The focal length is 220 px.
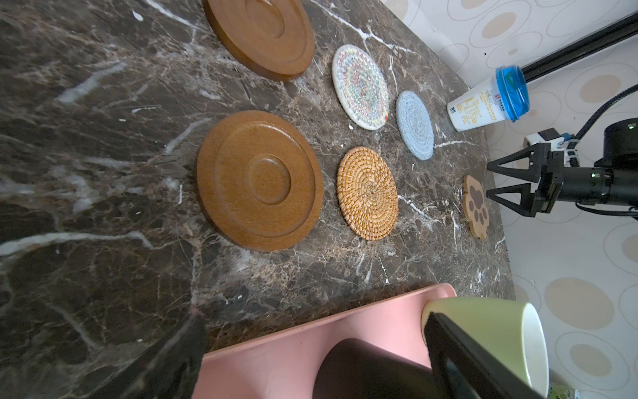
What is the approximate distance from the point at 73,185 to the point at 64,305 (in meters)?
0.06

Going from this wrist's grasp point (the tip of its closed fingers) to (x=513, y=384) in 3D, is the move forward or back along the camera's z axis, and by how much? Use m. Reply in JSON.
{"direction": "back", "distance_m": 0.034}

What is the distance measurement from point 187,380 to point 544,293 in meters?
0.80

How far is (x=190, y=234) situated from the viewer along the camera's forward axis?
15.3 cm

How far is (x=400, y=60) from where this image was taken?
1.255 ft

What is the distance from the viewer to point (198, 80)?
0.17 metres

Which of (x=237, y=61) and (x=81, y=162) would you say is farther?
(x=237, y=61)

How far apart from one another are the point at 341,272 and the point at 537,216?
0.65 m

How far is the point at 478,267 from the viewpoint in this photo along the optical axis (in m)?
0.44

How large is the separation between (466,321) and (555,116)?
632 mm

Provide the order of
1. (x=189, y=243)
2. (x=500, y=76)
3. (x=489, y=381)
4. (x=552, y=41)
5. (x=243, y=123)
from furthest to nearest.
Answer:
1. (x=552, y=41)
2. (x=500, y=76)
3. (x=243, y=123)
4. (x=189, y=243)
5. (x=489, y=381)

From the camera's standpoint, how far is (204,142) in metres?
0.16

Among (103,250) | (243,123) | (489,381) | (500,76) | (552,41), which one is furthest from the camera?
(552,41)

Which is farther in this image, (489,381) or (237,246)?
(237,246)

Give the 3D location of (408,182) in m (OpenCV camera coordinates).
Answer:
(0.136, -0.024, 0.332)

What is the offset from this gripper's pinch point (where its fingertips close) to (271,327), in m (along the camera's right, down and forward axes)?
(-0.035, 0.043, 0.082)

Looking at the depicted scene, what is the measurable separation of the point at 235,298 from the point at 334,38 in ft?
0.96

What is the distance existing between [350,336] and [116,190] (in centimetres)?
21.6

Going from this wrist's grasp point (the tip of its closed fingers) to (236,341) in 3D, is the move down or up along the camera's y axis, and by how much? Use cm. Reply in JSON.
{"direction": "down", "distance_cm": 4.3}

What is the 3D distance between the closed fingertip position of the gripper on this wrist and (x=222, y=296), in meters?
0.09

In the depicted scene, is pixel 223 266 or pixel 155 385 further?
pixel 223 266

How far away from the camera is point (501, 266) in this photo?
517 mm

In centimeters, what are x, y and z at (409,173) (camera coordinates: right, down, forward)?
(13.9, -3.7, 33.7)

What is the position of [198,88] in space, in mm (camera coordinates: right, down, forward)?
(-91, -79, 172)

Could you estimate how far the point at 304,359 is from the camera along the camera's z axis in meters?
0.18

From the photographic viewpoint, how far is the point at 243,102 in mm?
193

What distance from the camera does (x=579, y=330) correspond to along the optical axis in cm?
51.2
